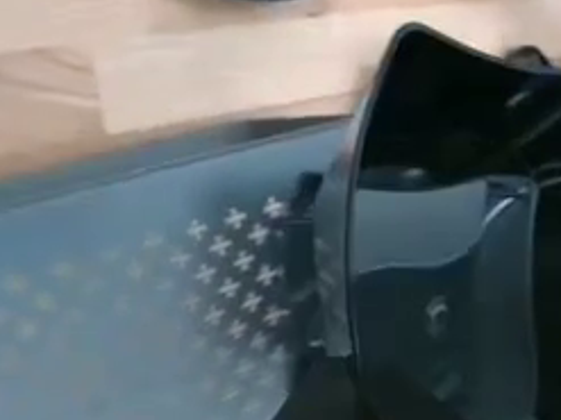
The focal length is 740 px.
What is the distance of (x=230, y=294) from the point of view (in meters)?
0.264

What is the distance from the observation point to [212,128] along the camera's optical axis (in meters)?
0.407

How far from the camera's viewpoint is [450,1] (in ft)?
1.621

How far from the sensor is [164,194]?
0.814 ft

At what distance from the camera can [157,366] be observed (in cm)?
25.0

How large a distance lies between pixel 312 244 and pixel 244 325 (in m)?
0.041

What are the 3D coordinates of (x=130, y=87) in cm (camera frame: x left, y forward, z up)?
(7.6, 38.1, 6.2)

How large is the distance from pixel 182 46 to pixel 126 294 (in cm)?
19.0

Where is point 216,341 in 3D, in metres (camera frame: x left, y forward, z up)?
(0.023, 0.263, -0.048)

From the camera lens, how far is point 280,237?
0.274 meters

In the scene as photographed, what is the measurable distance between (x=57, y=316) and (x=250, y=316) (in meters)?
0.072

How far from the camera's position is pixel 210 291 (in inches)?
10.22

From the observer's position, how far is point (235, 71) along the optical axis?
1.354 feet

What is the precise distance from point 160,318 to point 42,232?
0.164 feet

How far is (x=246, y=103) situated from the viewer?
0.418 meters

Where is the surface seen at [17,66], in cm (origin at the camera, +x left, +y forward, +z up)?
(12.3, 35.0, 6.7)
